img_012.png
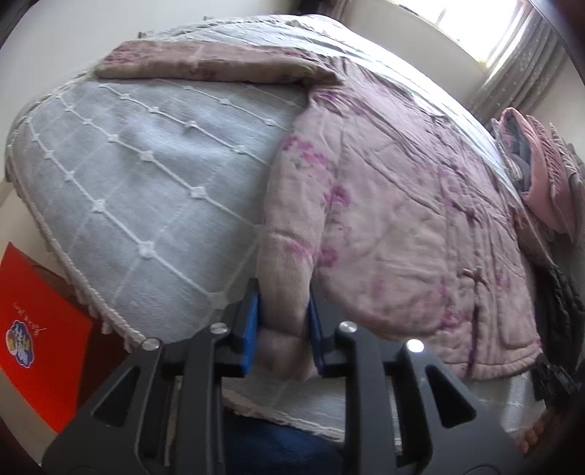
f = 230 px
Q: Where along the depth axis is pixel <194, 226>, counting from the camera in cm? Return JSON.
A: {"result_cm": 17.7}
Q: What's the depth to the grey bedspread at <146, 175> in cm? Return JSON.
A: {"result_cm": 18.4}
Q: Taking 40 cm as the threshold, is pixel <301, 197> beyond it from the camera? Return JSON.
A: {"result": false}
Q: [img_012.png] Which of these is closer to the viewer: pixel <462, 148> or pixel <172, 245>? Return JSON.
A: {"result": "pixel <172, 245>"}
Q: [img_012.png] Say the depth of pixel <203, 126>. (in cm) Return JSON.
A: {"result_cm": 23.2}
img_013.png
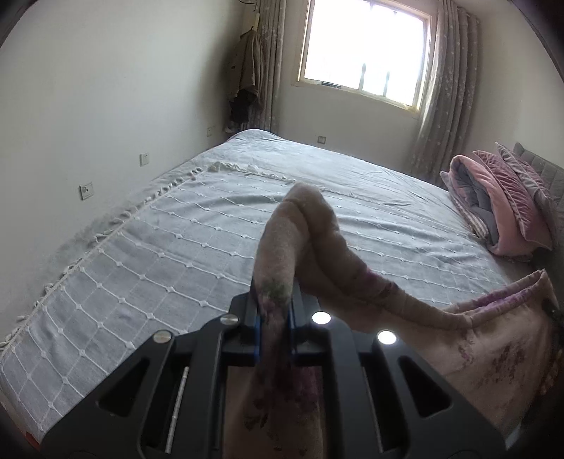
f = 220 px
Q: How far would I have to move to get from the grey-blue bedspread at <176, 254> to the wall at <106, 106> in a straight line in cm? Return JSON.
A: {"result_cm": 107.8}
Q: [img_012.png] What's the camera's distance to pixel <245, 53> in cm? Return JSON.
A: {"result_cm": 29.1}
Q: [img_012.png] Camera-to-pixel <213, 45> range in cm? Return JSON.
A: {"result_cm": 31.0}
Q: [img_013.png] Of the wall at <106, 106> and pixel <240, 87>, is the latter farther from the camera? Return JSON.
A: {"result": true}
